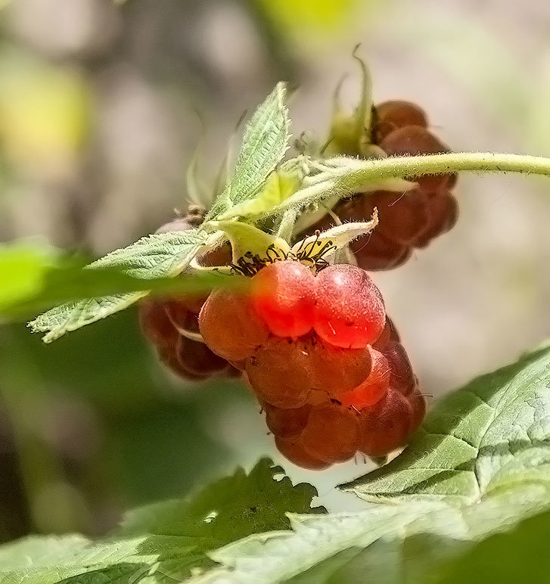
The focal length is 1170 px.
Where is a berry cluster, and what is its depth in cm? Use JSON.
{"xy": [318, 361], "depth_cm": 7.8}
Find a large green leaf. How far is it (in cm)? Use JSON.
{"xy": [132, 264], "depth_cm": 7.5}
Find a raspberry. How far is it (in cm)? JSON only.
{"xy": [177, 343], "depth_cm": 9.1}
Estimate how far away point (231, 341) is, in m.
0.078
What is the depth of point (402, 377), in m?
0.085
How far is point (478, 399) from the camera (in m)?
0.088
